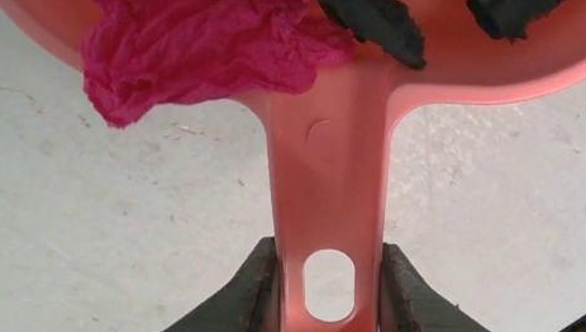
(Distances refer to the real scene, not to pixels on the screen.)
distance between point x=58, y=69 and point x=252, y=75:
12.7cm
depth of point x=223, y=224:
23.1cm
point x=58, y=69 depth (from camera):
20.5cm
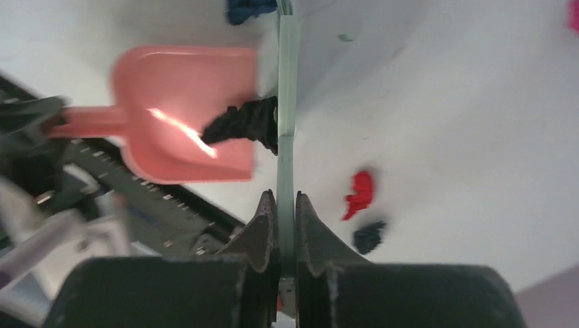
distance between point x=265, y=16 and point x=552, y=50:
23.5cm
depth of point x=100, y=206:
16.0cm
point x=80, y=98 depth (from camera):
33.2cm
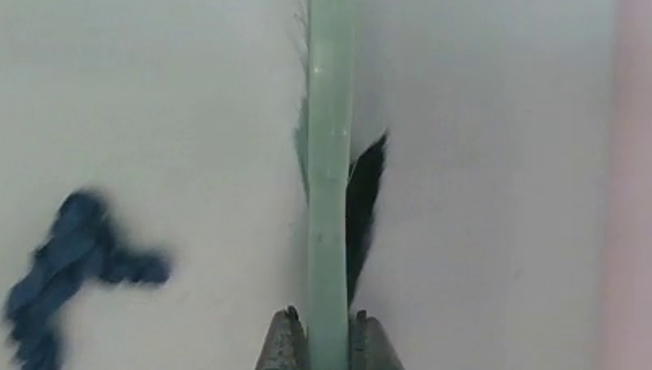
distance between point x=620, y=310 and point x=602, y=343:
2.9cm
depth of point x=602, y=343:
45.9cm
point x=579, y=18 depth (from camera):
41.4cm
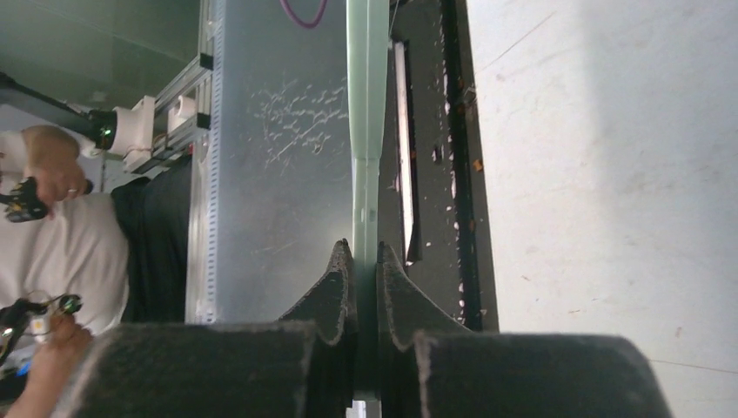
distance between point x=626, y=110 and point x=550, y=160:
5.8cm
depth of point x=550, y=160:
28.5cm
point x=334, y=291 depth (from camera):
9.4cm
